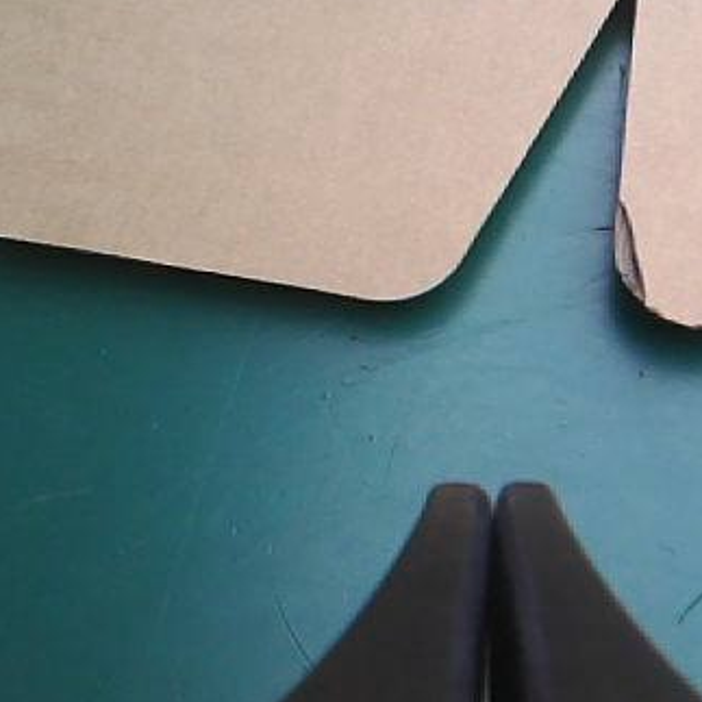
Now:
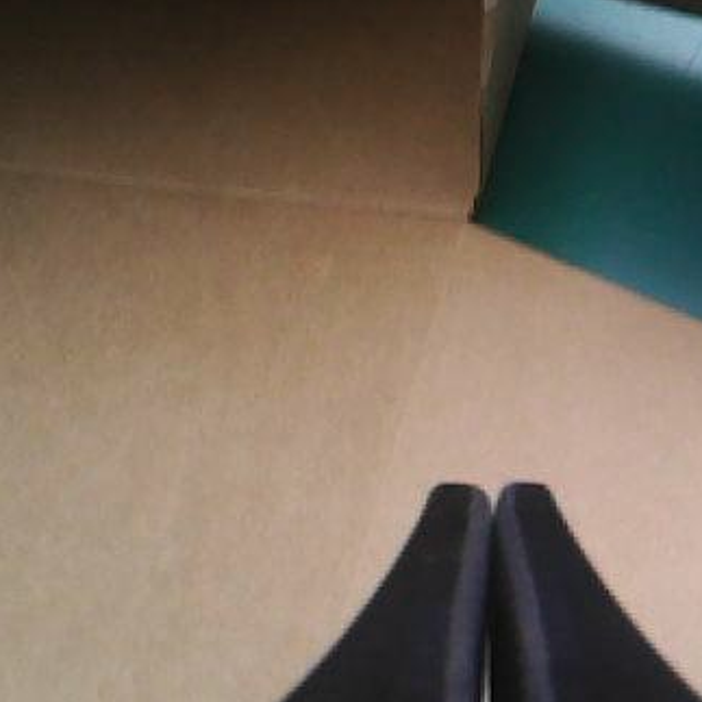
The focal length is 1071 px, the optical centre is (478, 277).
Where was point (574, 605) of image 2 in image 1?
on the gripper
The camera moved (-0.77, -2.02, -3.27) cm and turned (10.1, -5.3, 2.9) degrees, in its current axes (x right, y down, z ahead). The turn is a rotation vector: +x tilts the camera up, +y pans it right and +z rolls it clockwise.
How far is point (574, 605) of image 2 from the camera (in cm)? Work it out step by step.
In image 1: it moves with the camera, so can't triangulate
Depth by eye ≈ 9.1 cm
